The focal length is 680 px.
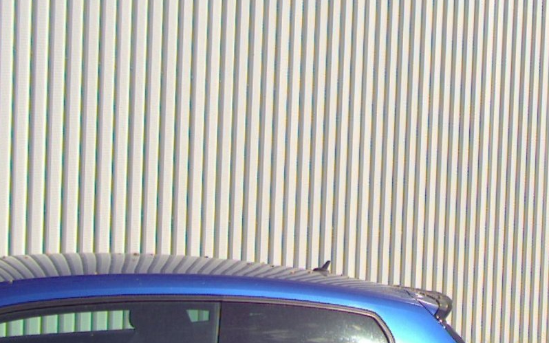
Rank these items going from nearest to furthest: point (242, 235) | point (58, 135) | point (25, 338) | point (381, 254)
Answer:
1. point (25, 338)
2. point (58, 135)
3. point (242, 235)
4. point (381, 254)

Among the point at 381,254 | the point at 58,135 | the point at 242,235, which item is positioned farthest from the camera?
the point at 381,254

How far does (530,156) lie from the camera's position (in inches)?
337

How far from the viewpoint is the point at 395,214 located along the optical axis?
307 inches

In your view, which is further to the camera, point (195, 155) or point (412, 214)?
point (412, 214)

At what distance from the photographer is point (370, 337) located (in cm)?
268

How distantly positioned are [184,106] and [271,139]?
97 cm

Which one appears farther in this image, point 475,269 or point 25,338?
point 475,269

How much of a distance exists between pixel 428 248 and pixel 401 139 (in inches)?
50.0

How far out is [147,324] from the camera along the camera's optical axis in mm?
2305

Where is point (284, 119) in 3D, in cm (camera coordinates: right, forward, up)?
(12, 752, 54)

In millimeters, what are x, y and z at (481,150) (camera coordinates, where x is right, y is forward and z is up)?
(2567, 8271, 249)

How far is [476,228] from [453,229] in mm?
329

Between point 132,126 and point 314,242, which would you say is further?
point 314,242

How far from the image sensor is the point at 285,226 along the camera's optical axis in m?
7.34

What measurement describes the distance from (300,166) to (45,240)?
2673mm

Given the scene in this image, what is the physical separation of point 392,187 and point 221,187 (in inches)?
79.5

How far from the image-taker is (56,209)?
6650 millimetres

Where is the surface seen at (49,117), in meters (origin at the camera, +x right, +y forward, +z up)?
(-2.09, 6.71, 0.45)

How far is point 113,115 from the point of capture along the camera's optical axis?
690 cm

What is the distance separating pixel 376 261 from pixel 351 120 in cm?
157

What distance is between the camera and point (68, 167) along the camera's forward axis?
668 centimetres

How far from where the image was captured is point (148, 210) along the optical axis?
6866mm
